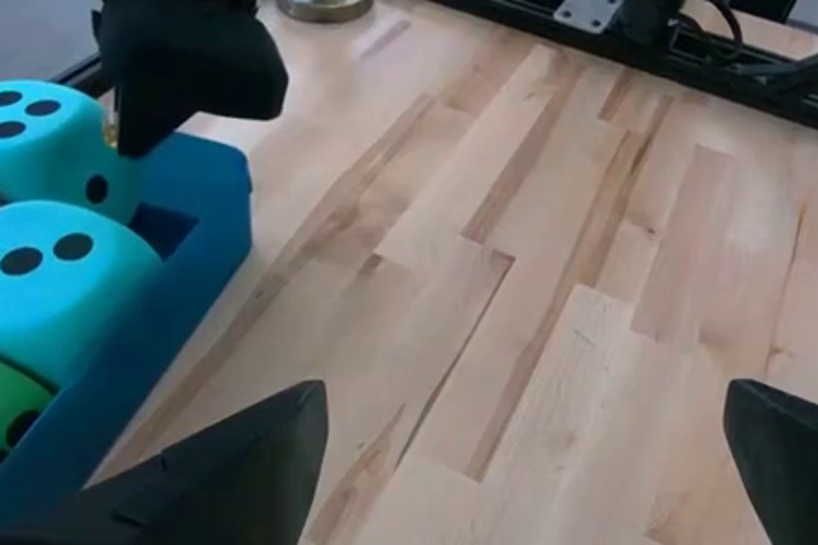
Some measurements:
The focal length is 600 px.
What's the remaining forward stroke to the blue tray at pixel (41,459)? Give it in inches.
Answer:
4.7 in
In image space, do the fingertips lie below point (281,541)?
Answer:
no
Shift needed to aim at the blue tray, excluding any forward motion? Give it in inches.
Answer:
7.8 in to the left, then 3.8 in down
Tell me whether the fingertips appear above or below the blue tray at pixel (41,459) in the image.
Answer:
above
